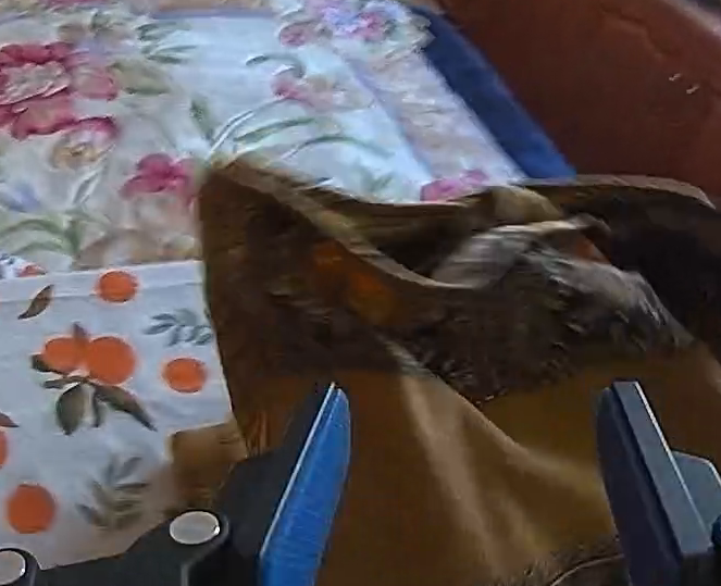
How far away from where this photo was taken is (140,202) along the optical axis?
75.9cm

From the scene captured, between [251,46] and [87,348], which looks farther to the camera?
[251,46]

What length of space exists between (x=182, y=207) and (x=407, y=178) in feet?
1.081

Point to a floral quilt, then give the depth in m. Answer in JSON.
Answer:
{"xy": [77, 117], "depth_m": 0.842}

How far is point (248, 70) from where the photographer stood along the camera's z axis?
3.406ft

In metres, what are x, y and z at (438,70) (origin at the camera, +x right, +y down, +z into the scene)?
(0.142, -0.422, 1.218)

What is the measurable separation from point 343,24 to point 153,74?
455 millimetres

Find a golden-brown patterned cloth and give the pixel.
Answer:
[480, 378]

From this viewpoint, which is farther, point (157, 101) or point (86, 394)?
point (157, 101)

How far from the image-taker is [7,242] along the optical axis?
657 mm

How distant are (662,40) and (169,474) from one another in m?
1.453

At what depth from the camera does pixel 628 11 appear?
1.390 m

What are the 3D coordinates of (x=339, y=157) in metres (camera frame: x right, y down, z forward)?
(-0.031, -0.190, 0.931)

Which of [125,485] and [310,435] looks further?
[125,485]

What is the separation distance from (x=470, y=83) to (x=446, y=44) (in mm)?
164

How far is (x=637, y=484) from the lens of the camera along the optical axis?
0.289 ft

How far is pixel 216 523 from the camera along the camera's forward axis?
0.084 meters

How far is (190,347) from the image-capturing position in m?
0.298

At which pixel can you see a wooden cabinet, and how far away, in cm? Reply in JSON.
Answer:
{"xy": [664, 74], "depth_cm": 133.4}

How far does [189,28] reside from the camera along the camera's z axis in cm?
109.4
